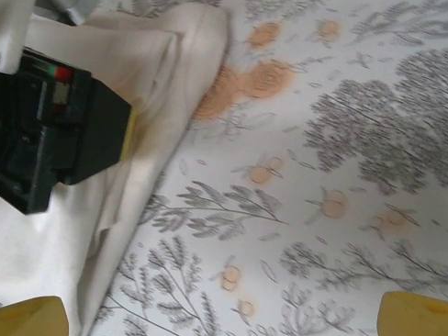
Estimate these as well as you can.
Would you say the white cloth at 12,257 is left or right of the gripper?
My answer: left.
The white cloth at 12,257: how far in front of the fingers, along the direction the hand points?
Close to 106 mm.
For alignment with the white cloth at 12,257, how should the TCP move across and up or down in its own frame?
You'd move 126 mm left and 65 mm down.
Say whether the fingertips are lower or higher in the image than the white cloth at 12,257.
The fingertips are lower in the image.
